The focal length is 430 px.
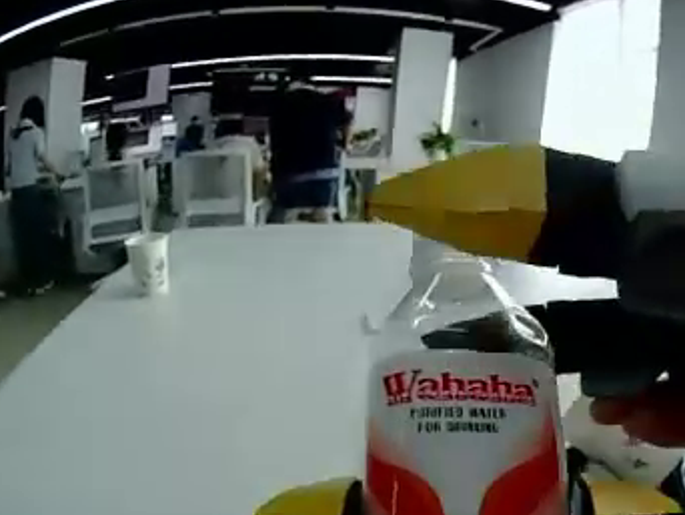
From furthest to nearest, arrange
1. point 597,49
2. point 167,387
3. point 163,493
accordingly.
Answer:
point 597,49 > point 167,387 > point 163,493

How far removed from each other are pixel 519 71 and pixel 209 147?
3791 mm

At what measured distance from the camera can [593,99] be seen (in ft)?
10.548

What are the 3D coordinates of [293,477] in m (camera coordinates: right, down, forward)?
(-0.041, 0.147, 0.263)

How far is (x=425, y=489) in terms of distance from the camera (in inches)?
3.10

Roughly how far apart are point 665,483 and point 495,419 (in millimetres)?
226

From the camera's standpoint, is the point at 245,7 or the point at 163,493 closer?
the point at 163,493

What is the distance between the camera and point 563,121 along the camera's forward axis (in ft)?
12.126

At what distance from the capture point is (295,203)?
2718 millimetres

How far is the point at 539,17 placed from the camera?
3944 millimetres

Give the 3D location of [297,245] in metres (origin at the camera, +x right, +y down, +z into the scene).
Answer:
(-0.092, -0.025, 0.861)

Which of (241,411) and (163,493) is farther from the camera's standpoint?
(241,411)

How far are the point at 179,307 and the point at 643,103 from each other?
11.538 ft

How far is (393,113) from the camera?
537.9cm

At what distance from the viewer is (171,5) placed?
406.4cm

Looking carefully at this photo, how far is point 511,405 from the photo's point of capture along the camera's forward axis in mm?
85

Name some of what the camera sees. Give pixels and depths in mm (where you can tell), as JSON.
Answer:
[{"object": "paper cup", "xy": [147, 263], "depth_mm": 585}, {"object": "clear Wahaha water bottle", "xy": [463, 469]}, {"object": "white table", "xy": [153, 429], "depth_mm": 311}]

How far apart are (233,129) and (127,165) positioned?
82.4 cm
